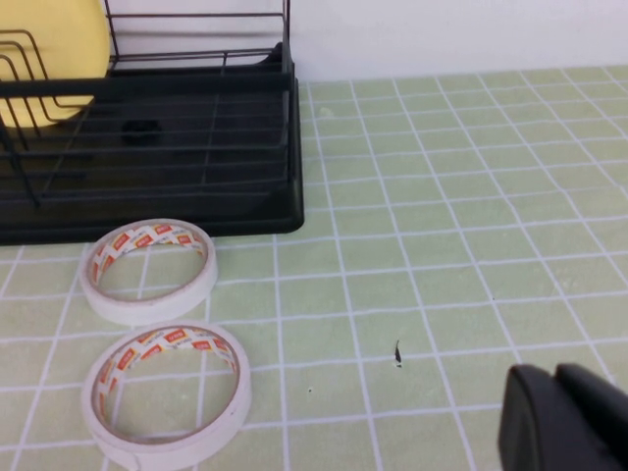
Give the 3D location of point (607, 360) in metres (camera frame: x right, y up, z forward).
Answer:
(0.184, -0.070, 0.373)

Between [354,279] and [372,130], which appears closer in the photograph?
[354,279]

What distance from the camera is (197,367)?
1.204 ft

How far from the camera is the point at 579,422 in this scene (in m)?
0.093

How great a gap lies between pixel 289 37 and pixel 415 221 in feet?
0.954

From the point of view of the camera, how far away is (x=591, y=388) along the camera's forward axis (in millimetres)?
103

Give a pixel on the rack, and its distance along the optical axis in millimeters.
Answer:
(195, 185), 483 millimeters

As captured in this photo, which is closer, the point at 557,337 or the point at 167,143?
the point at 557,337

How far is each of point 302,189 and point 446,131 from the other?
0.176 meters

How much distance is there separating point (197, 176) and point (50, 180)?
0.119 meters

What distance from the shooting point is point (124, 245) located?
1.470 ft

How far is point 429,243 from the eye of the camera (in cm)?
45.7

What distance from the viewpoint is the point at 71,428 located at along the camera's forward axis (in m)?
0.336

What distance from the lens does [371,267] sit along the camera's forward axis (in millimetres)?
436

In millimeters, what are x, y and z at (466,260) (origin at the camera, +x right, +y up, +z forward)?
(115, -9, 443)

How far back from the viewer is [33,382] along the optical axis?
1.179 ft

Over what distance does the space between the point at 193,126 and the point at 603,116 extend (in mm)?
411

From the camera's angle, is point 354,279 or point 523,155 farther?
point 523,155
